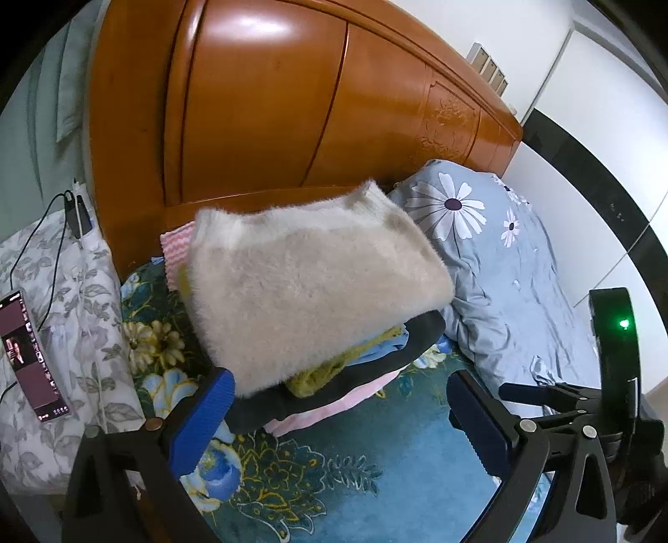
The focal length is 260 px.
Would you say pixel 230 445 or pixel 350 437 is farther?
pixel 350 437

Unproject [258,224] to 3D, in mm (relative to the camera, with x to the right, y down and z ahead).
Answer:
(-89, -76, 279)

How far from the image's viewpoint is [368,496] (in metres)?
0.307

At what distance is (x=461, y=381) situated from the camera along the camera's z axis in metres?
0.103

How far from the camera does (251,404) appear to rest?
0.819 feet

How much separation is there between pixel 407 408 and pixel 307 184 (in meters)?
0.505

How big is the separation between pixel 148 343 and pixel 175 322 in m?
0.062

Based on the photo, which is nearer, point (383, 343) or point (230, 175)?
point (383, 343)

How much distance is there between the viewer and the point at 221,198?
0.437 m

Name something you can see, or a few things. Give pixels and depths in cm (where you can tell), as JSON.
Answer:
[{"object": "wooden headboard", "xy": [271, 105], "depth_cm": 34.0}, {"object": "phone", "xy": [33, 355]}]

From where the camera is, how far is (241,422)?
0.243 meters

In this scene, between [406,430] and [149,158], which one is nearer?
[149,158]

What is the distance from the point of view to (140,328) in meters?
0.334

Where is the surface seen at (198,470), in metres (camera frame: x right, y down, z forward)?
(-0.189, 0.245, 0.249)

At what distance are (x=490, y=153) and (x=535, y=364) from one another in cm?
90.8

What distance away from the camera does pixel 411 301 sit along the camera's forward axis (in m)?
0.274

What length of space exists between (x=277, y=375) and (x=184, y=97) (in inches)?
15.66

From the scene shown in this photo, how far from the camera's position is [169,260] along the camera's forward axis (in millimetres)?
425
